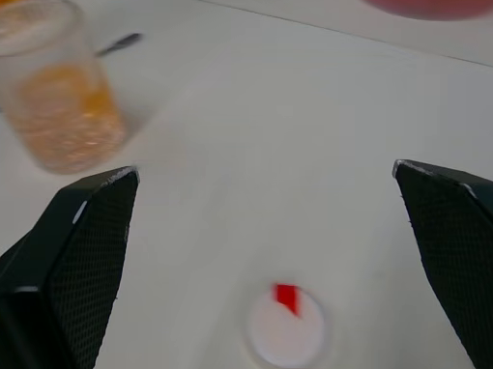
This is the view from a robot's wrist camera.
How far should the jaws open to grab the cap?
roughly 3.8 centimetres
